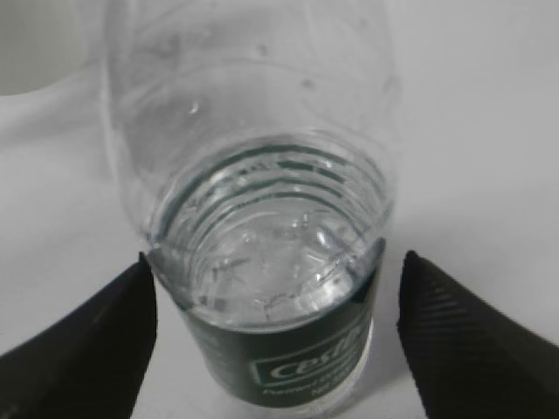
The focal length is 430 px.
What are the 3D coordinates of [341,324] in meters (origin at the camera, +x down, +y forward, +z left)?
(0.033, 0.110, -0.015)

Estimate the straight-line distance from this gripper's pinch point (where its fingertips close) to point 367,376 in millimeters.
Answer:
81

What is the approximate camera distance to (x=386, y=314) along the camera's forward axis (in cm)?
19.2

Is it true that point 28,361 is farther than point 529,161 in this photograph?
No

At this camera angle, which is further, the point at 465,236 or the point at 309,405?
the point at 465,236

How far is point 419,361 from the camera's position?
0.348ft

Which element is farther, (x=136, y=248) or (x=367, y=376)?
(x=136, y=248)

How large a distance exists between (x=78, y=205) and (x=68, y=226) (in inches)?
0.61

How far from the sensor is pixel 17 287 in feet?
0.69

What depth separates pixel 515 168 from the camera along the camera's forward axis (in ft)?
0.82

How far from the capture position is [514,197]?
0.23 meters

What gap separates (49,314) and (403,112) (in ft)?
0.78

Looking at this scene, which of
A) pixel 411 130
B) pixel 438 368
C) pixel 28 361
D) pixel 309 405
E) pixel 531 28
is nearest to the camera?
pixel 28 361

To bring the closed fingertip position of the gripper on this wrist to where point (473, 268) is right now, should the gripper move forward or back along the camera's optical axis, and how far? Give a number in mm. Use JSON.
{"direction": "forward", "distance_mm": 85}

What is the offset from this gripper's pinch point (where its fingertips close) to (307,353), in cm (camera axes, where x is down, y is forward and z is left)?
(1.6, -1.0, -0.8)

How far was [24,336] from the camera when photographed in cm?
19.4

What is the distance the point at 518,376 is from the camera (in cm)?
6.6

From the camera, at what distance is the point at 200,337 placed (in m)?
0.12

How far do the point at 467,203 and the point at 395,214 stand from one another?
4.0cm

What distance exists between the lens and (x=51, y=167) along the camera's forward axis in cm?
27.3

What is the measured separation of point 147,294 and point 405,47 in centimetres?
31.0

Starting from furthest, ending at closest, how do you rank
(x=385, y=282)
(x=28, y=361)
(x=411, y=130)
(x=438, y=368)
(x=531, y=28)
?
(x=531, y=28)
(x=411, y=130)
(x=385, y=282)
(x=438, y=368)
(x=28, y=361)

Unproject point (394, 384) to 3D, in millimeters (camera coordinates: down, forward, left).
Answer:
(76, 172, -45)

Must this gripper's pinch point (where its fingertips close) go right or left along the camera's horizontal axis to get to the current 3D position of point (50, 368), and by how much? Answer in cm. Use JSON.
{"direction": "left", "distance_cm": 3.6}

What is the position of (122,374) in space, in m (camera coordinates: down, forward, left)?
(0.040, 0.096, 0.035)

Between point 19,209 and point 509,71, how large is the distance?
0.34 meters

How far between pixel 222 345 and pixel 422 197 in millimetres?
162
